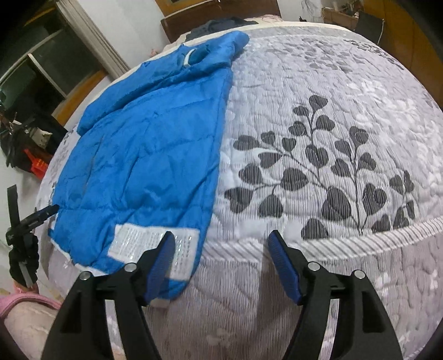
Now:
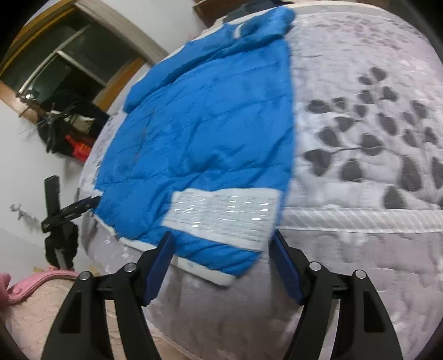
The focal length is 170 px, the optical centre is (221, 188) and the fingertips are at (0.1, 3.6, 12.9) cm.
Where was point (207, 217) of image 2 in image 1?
[141, 250]
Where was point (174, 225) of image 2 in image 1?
[116, 256]
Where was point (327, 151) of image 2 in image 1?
[247, 188]
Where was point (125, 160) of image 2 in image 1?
[76, 188]
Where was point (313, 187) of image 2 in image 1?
[232, 222]
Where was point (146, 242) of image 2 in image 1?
[97, 269]
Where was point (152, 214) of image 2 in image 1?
[100, 244]
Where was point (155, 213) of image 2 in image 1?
[101, 243]
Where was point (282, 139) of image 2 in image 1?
[203, 181]
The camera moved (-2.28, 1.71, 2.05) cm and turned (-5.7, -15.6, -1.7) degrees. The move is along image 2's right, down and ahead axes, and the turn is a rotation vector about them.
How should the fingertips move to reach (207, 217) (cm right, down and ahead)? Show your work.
In image 1: (141, 250)
Lens distortion: too large to triangulate
Depth by eye ≈ 13.6 cm
Right of the camera = (x − centre x) × depth ÷ focal length = (207 − 221) × 13.6 ÷ 170 = -1.1 cm
Down from the camera = (y − centre y) × depth ÷ focal length = (217 − 188) × 13.6 ÷ 170 = 2.3 cm
From the fingertips = (right, down, depth) − fingertips = (-1.1, 2.3, 13.6) − (0.1, 3.6, 12.9) = (-1.2, -1.3, 0.7) cm
Between the fingers? maybe
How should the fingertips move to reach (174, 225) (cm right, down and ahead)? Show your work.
In image 1: (116, 256)
Lens distortion: too large to triangulate
Depth by eye ≈ 14.8 cm
Right of the camera ≈ -4.3 cm
Down from the camera ≈ 3.4 cm
From the fingertips = (right, down, depth) − fingertips = (-4.3, 3.4, 14.8) − (0.1, 3.6, 12.9) = (-4.4, -0.2, 1.9) cm
Between the fingers? no
